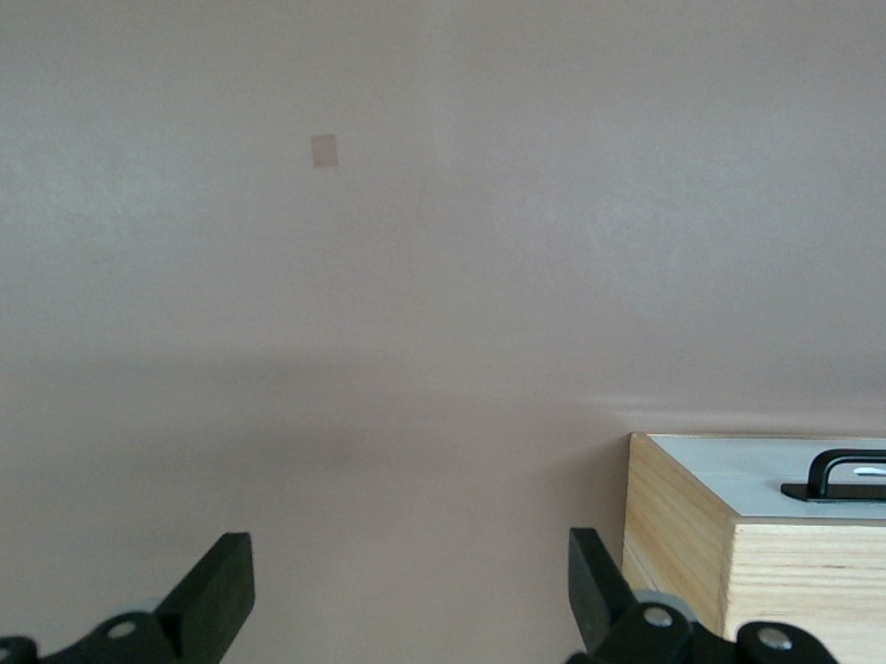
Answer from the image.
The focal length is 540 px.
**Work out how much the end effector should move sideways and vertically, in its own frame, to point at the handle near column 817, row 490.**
27.7 centimetres right, 6.7 centimetres down

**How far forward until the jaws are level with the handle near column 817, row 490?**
21.5 centimetres

